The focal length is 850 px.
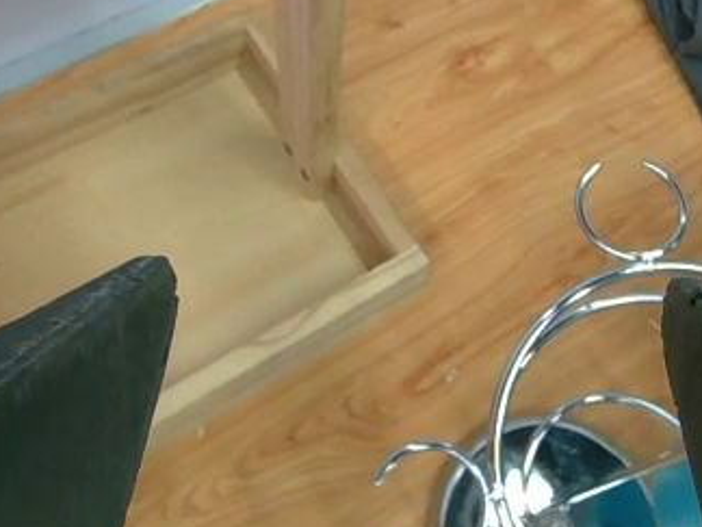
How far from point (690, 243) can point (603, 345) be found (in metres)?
0.109

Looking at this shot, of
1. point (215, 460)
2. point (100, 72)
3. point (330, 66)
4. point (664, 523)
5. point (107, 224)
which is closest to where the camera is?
point (330, 66)

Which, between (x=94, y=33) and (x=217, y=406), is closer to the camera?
(x=217, y=406)

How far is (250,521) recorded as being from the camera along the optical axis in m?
0.537

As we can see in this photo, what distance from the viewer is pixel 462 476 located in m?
0.533

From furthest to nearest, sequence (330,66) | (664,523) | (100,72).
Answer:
(100,72), (664,523), (330,66)

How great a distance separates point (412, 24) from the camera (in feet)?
2.219

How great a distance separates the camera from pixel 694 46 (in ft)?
2.120

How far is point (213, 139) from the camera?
2.048 feet

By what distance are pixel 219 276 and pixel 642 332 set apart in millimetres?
296

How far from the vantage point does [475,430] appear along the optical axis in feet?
1.838

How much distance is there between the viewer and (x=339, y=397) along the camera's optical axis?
566 millimetres

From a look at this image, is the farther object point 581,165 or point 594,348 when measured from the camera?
point 581,165

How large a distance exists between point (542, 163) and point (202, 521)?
34.4 centimetres

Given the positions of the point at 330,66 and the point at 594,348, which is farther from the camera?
the point at 594,348

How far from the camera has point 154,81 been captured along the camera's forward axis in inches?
23.85

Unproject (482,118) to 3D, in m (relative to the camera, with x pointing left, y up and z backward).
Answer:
(-0.102, 0.113, -0.647)

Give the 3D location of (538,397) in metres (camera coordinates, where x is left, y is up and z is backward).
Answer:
(-0.126, -0.089, -0.569)

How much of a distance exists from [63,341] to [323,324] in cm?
42.0

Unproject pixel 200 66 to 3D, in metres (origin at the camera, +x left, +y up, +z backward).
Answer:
(0.110, 0.145, -0.621)

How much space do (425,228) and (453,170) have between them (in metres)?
0.053

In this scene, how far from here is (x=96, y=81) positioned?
58.7 cm

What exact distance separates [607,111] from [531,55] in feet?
0.253
